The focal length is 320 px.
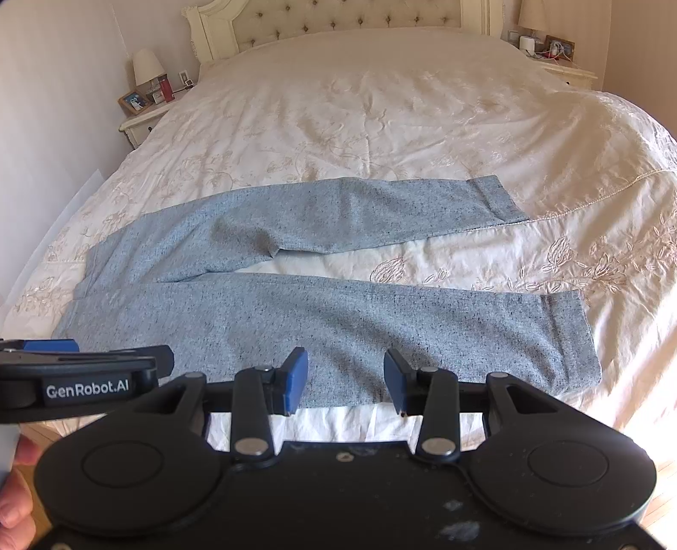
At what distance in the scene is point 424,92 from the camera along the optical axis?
856 mm

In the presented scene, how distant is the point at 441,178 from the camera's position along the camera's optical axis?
1.867 ft

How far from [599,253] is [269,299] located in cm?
49.6

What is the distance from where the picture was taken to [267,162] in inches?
26.97

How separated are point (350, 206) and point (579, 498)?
53.3 cm

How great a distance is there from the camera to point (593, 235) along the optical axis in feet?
1.25

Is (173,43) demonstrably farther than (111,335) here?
Yes

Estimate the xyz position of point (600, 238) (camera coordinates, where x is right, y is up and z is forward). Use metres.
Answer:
(0.400, 0.058, 0.369)

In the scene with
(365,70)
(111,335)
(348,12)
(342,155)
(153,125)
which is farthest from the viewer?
(153,125)

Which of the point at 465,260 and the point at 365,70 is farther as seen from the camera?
the point at 365,70

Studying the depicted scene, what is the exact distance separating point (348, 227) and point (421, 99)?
22.84 inches

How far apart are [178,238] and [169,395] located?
0.55m

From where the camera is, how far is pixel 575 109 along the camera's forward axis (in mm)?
546

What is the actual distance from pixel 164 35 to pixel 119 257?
6.634ft

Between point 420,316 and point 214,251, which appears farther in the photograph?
point 214,251

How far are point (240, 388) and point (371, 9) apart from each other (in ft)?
6.83

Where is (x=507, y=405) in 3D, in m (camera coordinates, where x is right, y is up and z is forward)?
(0.043, -0.033, 0.069)

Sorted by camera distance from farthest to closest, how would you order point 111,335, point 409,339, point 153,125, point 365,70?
point 153,125 → point 365,70 → point 111,335 → point 409,339

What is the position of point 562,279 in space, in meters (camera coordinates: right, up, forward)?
(0.317, -0.006, 0.376)

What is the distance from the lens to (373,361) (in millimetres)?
360

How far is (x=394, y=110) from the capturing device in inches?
30.73

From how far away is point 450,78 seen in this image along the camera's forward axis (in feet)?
3.06

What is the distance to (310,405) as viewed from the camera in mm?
340
